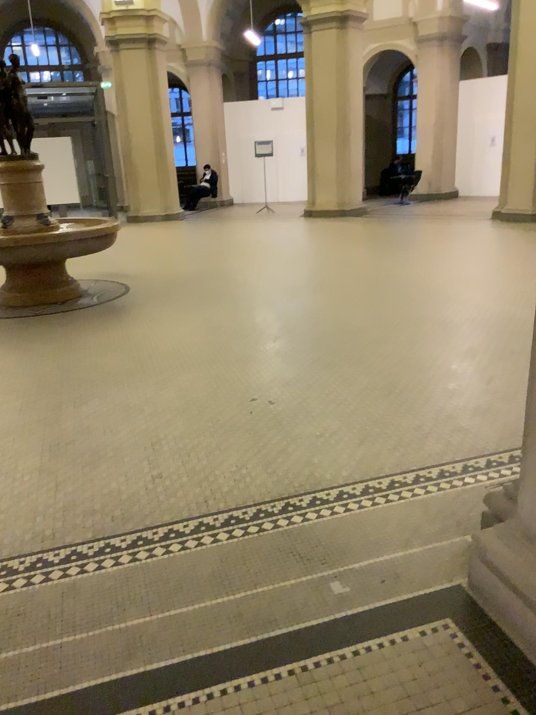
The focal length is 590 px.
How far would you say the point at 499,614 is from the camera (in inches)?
71.1

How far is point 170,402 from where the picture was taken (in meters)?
3.64

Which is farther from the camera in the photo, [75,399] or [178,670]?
[75,399]

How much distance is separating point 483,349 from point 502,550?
8.73ft

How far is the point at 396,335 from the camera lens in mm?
4660

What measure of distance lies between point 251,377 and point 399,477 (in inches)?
60.7

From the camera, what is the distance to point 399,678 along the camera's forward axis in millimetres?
1644

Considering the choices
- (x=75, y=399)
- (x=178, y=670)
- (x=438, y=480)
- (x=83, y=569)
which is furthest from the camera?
(x=75, y=399)

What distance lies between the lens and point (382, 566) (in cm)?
210

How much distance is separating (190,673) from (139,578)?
19.0 inches

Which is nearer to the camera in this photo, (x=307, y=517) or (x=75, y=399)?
(x=307, y=517)

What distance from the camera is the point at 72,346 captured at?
4.84 meters

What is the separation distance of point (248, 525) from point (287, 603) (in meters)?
0.47

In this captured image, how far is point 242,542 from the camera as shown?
7.48 ft

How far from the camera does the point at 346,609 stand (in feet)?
6.27

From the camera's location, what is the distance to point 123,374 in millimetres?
4156

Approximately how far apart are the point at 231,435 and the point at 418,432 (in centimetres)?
98

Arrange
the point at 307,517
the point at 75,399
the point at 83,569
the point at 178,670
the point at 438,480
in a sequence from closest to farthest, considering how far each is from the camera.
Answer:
the point at 178,670
the point at 83,569
the point at 307,517
the point at 438,480
the point at 75,399

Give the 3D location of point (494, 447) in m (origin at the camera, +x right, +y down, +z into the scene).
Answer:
(1.11, 0.48, 2.89)

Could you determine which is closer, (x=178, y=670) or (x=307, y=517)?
(x=178, y=670)

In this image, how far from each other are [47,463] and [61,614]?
1.13 meters

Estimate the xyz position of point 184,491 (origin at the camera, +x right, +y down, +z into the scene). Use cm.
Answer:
(-37, 64, 265)

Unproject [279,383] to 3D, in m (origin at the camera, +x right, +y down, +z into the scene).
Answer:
(0.08, 0.22, 3.86)
